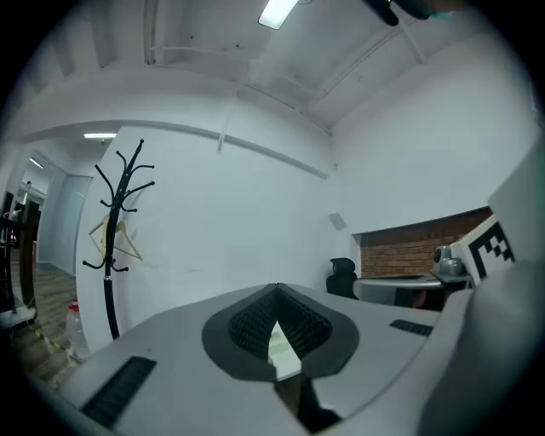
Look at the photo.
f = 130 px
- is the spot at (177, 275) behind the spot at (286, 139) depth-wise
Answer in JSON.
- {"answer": false}
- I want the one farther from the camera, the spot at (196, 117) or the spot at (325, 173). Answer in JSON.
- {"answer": "spot at (325, 173)"}
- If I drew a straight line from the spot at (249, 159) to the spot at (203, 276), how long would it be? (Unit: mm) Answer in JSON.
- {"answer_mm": 1031}
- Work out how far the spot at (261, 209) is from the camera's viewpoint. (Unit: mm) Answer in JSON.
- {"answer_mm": 1065}
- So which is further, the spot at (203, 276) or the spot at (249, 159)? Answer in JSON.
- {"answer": "spot at (249, 159)"}
